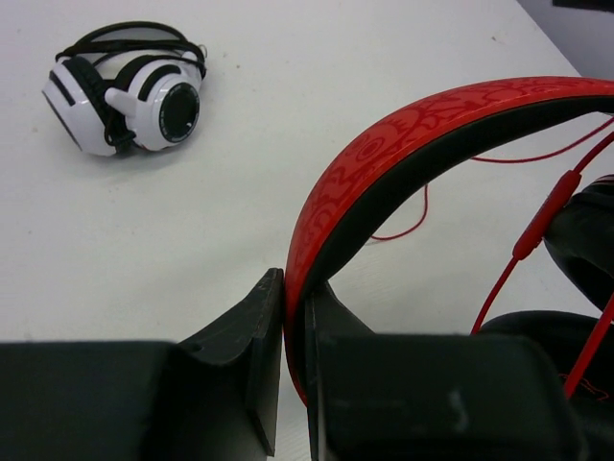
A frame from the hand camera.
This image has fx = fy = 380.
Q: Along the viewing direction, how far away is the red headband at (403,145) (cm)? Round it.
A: 10
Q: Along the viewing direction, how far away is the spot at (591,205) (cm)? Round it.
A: 14
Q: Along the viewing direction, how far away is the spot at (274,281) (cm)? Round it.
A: 13
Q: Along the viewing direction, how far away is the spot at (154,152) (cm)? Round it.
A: 44
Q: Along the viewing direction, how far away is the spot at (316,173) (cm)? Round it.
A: 46
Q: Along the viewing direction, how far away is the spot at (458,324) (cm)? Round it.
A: 41
